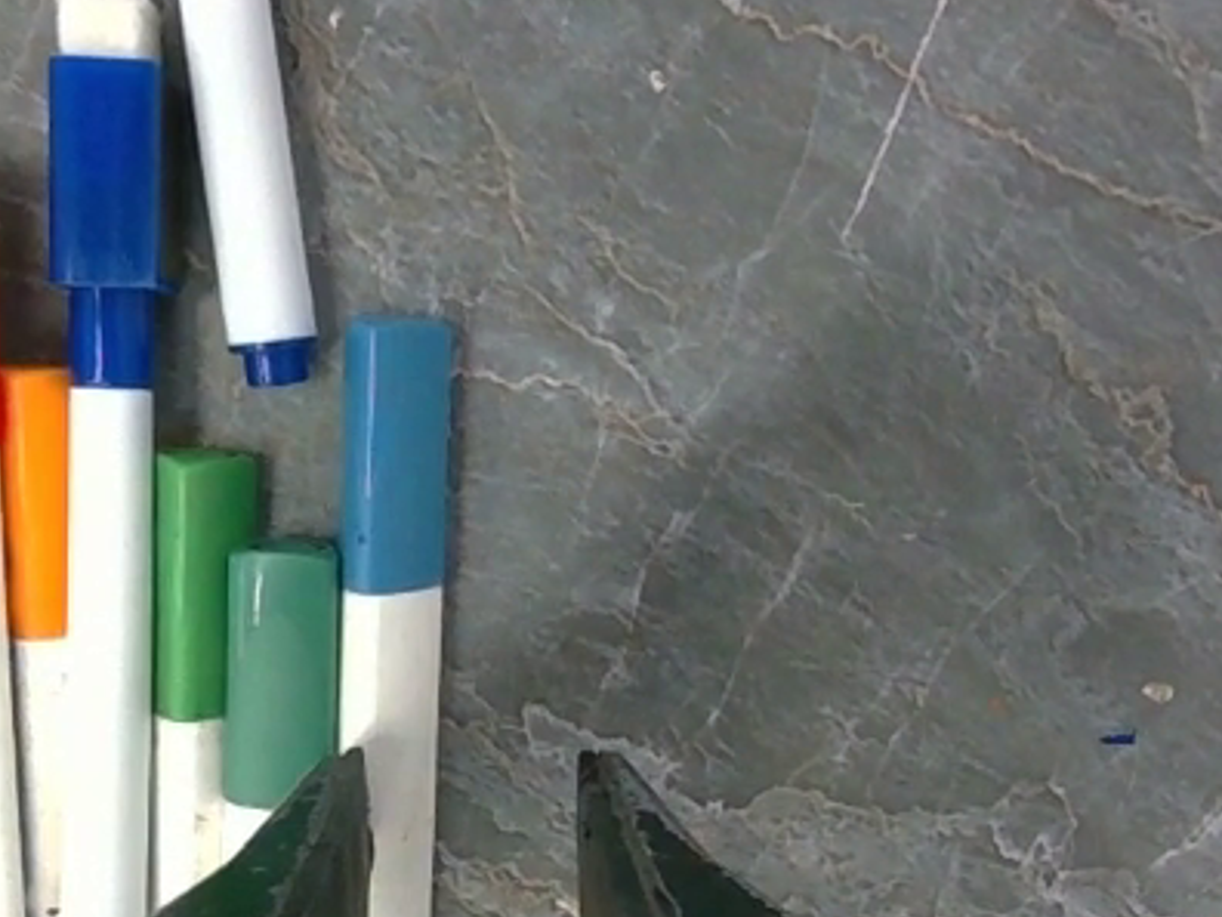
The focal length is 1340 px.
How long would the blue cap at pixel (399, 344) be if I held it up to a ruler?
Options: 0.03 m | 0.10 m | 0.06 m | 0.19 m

0.03 m

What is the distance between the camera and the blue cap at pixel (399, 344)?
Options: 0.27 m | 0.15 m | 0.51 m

0.15 m

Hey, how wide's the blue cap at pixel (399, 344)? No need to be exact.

0.01 m

